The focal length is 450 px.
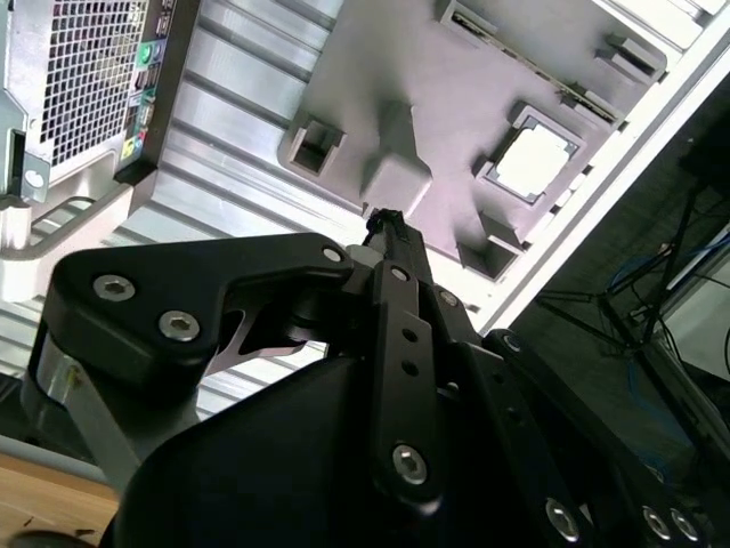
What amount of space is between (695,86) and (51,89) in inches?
16.17

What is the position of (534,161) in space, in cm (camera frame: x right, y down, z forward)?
(12.9, -8.2, 33.9)

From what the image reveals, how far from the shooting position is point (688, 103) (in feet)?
1.093

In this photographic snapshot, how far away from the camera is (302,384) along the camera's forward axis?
0.263 feet

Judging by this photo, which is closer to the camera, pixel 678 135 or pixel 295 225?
pixel 295 225

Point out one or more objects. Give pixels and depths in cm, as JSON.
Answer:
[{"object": "cpu", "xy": [533, 161], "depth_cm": 33.9}]

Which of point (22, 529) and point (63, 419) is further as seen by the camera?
point (22, 529)

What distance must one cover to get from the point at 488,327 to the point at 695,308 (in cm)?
115.6

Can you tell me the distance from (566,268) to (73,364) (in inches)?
57.34

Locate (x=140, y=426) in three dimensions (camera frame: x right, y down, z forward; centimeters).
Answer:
(-3.5, 2.5, 7.0)

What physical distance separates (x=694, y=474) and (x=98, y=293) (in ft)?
7.858

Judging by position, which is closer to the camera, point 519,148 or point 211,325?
point 211,325

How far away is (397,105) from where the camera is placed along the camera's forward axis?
0.338 metres

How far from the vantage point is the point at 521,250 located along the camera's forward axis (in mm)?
354

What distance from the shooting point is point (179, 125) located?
35.9 cm

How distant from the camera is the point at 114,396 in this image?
0.238ft

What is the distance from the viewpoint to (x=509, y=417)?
0.276ft

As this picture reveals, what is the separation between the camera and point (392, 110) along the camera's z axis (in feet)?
1.113
